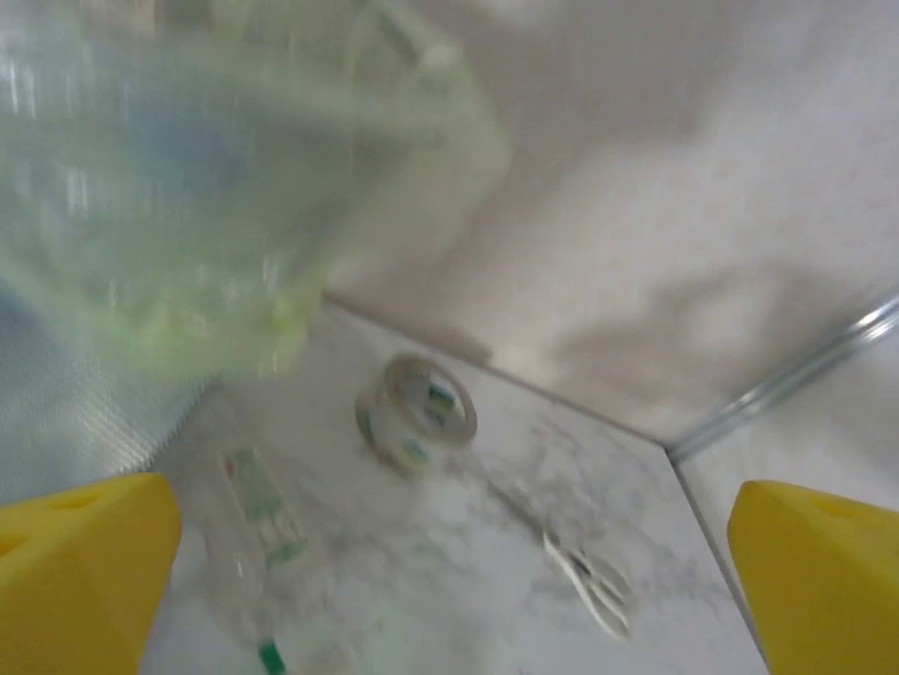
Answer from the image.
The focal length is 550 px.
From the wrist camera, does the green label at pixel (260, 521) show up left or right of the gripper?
left

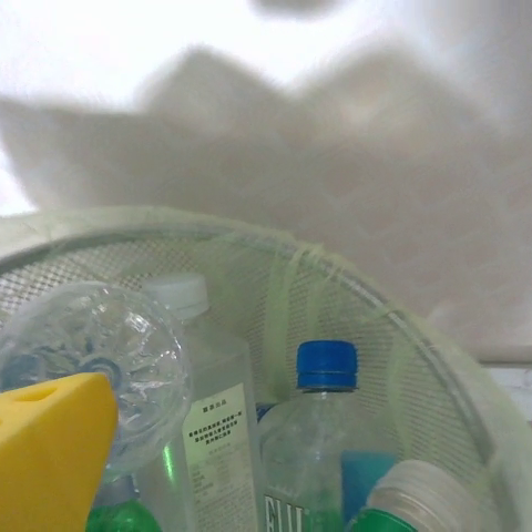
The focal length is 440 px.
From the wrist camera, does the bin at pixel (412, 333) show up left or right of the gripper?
right

